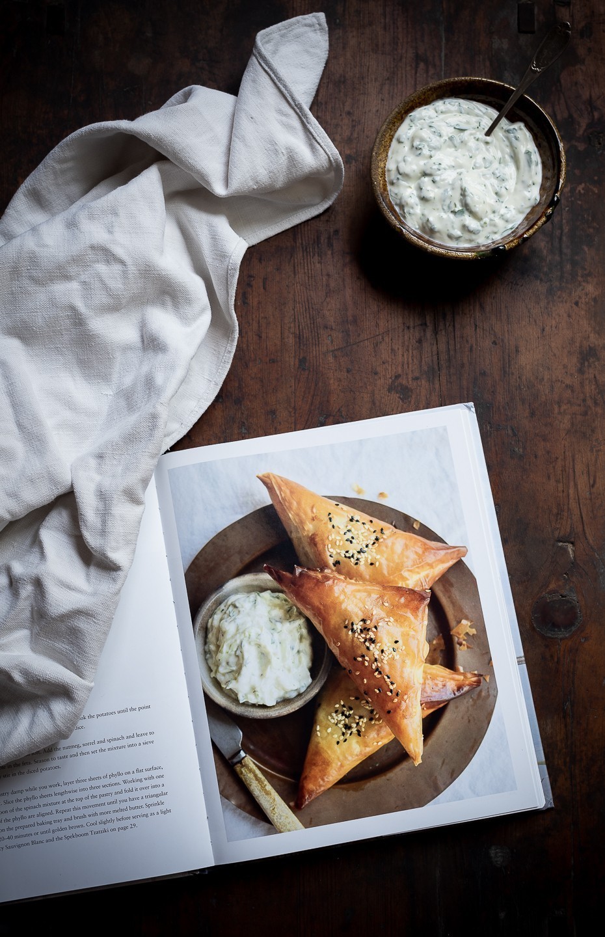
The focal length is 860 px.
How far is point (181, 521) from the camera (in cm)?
53.1
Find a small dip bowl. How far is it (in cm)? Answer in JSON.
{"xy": [517, 113], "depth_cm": 50.8}
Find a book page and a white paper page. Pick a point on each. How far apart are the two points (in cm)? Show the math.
Book page: pixel (460, 625), depth: about 52.6 cm
White paper page: pixel (419, 491), depth: about 53.3 cm
Gap across the image: about 8.6 cm
Depth gap = 53.3 - 52.6 = 0.7 cm
Total distance = sqrt(gap across the image^2 + depth gap^2) = sqrt(8.6^2 + 0.7^2) = 8.6 cm
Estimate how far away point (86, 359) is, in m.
0.512
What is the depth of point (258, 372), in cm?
54.1
